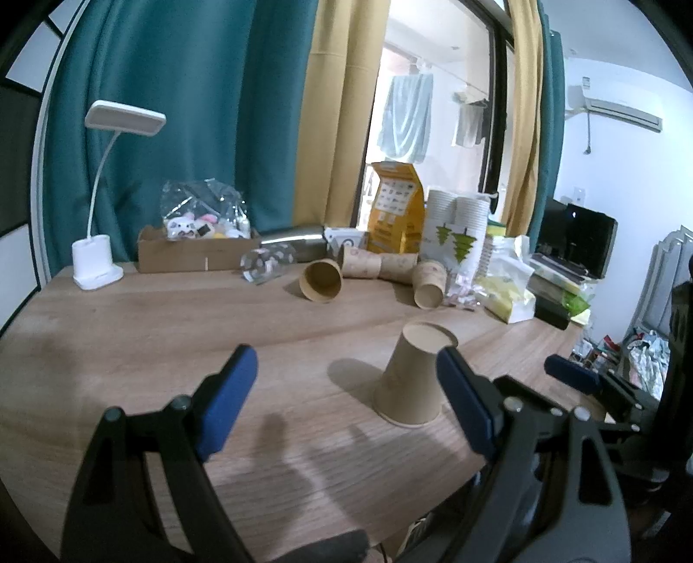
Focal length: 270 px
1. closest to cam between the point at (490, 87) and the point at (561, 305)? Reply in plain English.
Going with the point at (561, 305).
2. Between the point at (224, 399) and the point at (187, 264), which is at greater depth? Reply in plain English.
The point at (187, 264) is more distant.
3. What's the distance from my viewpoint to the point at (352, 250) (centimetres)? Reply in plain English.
The depth is 54.1 cm.
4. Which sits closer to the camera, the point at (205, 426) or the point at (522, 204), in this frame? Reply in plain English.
The point at (205, 426), I think.
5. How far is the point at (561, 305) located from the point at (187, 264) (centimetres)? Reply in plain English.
It comes to 81.8 cm.
